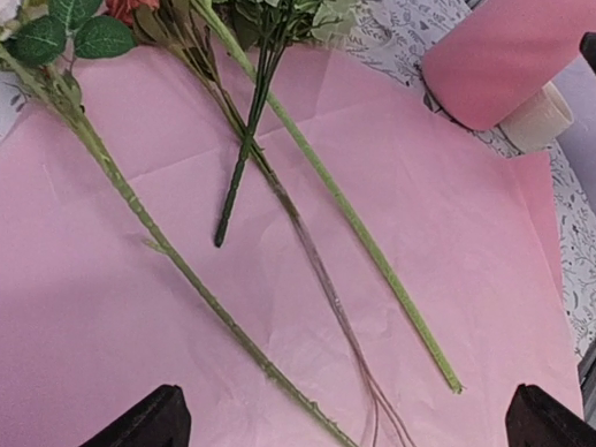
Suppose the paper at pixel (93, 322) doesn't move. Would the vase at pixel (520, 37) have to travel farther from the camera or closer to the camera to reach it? closer
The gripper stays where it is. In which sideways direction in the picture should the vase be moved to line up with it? left
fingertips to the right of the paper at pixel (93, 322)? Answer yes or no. yes
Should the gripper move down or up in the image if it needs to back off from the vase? down
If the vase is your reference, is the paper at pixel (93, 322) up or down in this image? down
